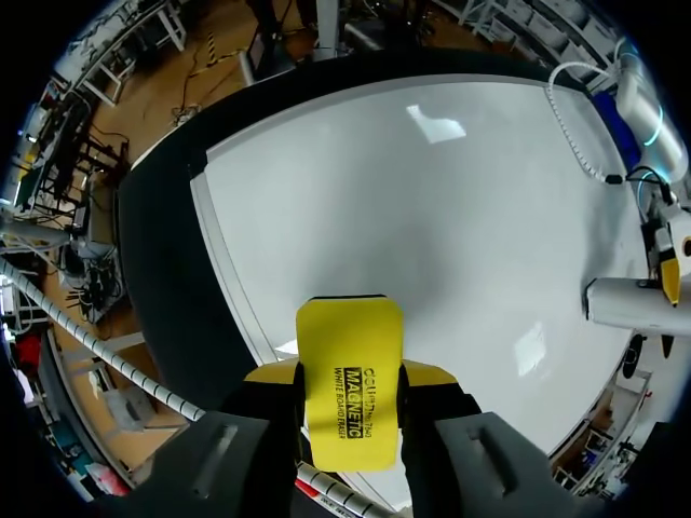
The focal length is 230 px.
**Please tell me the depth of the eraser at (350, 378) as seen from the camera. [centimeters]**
8.9 cm.

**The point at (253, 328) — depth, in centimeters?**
15.6 cm.

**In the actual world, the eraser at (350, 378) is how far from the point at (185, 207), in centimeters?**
19.1 cm.

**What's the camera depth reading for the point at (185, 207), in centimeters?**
15.9 cm.

